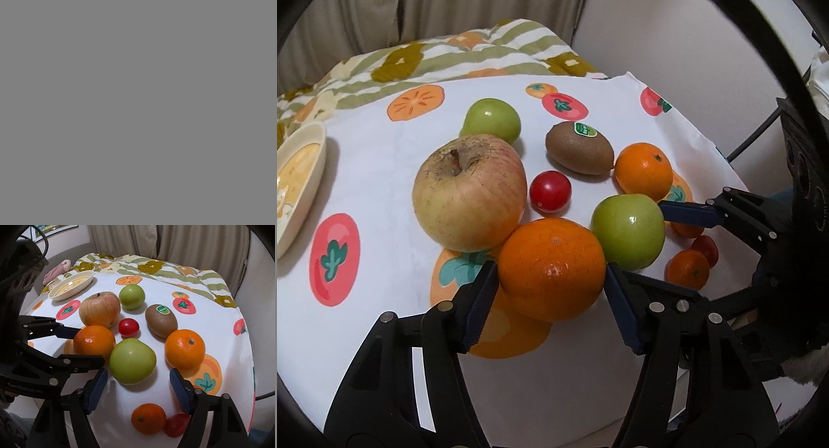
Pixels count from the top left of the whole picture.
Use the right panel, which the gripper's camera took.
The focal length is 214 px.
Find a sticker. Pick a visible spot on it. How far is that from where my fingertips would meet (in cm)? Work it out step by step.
Where the fingertips would meet: pixel (551, 266), depth ≈ 13.1 cm
Sticker: pixel (585, 129), depth ≈ 16.9 cm
Forward = object depth - fingertip depth = 16.9 - 13.1 = 3.8 cm
Right of the fingertips ≈ 2.9 cm
Down from the fingertips ≈ -10.4 cm
Total distance = sqrt(forward^2 + right^2 + down^2) = sqrt(3.8^2 + 2.9^2 + (-10.4)^2) = 11.4 cm
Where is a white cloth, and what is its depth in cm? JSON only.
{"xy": [381, 166], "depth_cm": 15.2}
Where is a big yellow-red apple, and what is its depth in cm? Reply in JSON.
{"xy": [470, 192], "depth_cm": 9.5}
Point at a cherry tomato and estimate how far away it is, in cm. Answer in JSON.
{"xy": [549, 191], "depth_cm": 14.9}
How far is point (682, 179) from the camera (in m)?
0.227
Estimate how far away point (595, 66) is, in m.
0.946
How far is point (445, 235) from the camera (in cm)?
10.0
